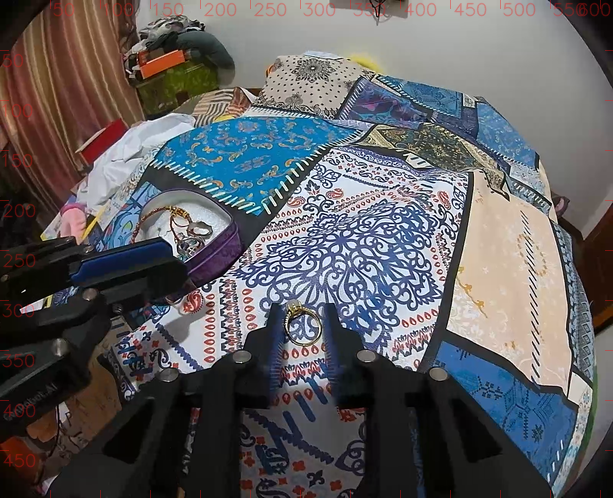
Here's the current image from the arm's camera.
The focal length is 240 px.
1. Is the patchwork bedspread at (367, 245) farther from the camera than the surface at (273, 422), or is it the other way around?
the patchwork bedspread at (367, 245)
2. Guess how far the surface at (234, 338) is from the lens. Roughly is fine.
4in
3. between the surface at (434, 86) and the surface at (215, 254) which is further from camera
the surface at (434, 86)
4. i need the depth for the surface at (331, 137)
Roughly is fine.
12in
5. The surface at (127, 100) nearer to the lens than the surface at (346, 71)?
no
